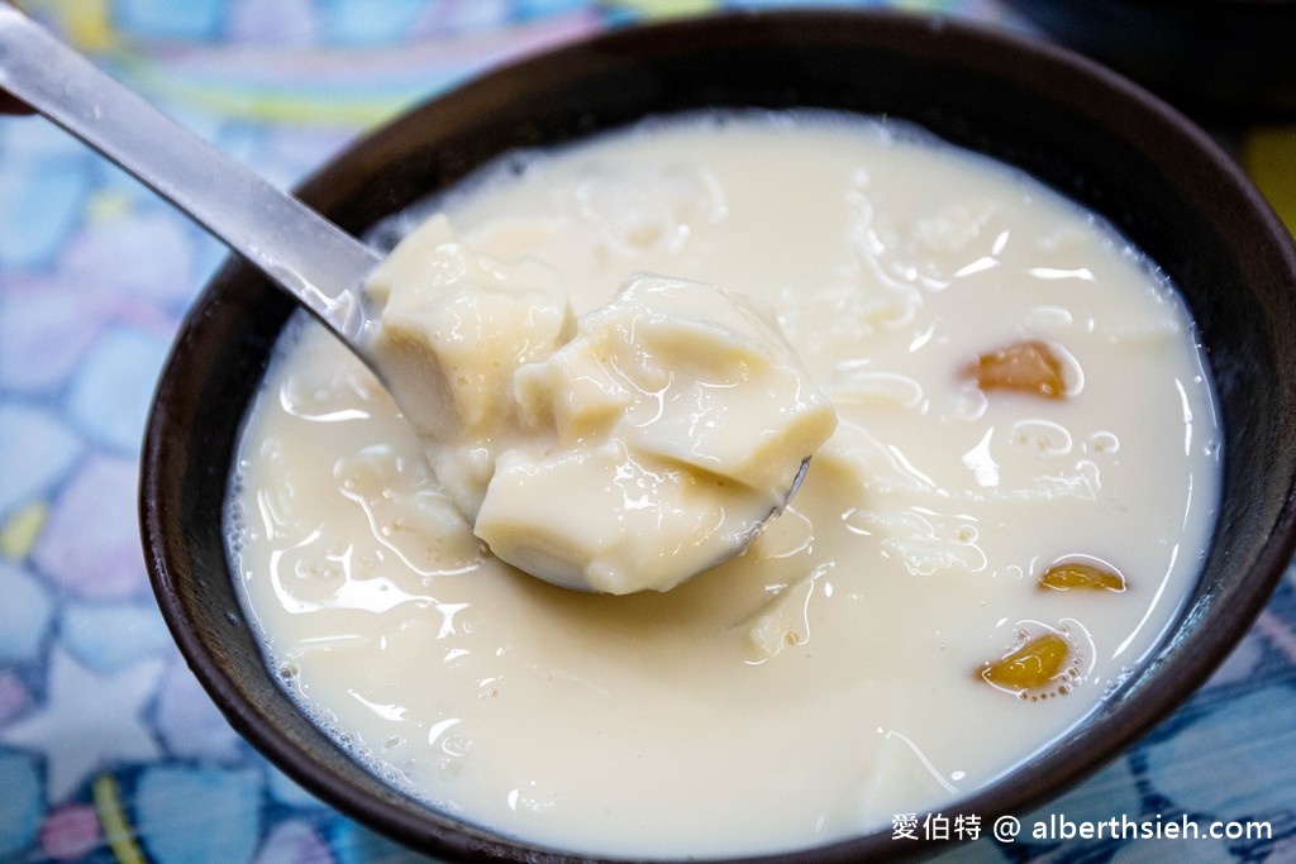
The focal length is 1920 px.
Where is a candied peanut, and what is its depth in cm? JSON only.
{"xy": [1029, 663], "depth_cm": 23.5}
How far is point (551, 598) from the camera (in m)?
0.246
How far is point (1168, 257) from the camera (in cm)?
27.3
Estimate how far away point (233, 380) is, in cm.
27.5
